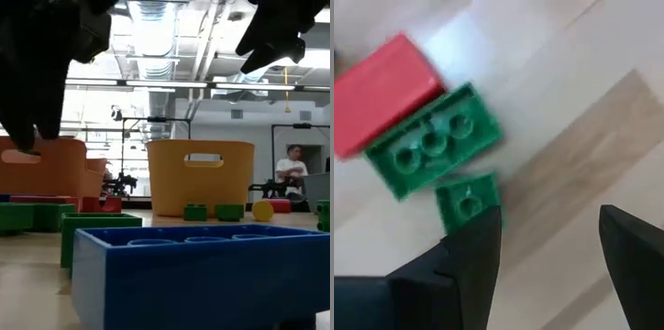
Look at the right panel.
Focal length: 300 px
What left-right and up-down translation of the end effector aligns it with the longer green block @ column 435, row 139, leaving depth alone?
Left by 2.1 inches; up by 0.7 inches.
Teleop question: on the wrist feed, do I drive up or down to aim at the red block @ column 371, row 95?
Up.
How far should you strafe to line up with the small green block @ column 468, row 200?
Left by 1.5 inches.
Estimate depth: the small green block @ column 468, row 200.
~6.5 inches.
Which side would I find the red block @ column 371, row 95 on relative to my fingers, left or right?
Left.
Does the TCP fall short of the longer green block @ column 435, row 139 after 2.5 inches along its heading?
No.
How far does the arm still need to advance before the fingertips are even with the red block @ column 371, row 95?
~1.6 inches.
